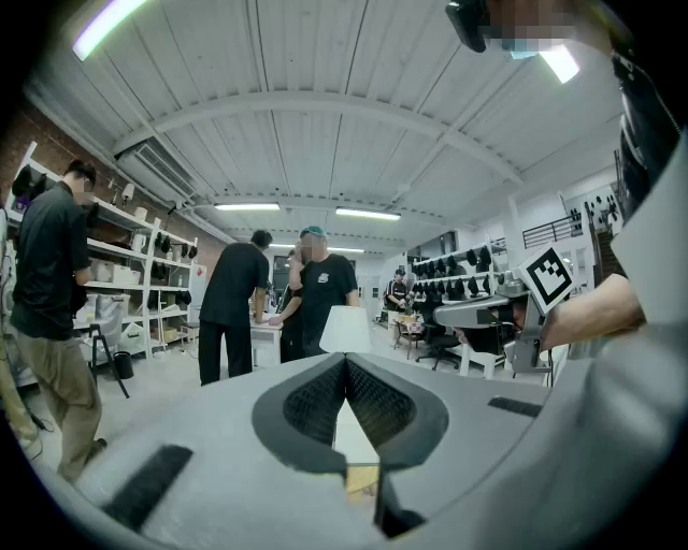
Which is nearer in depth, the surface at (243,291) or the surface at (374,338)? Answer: Going with the surface at (243,291).
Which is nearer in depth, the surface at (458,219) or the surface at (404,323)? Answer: Going with the surface at (404,323).
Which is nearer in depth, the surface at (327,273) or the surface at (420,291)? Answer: Going with the surface at (327,273).
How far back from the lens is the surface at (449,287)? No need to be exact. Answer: I'd say 2.7 m.
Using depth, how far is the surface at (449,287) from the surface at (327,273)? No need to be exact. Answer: Looks like 2.6 m.
